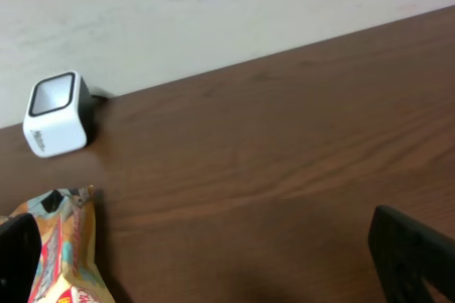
From the current fingertip position, the yellow snack bag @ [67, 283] is reached by moving 9.6 centimetres left, 13.6 centimetres down and 9.4 centimetres forward.
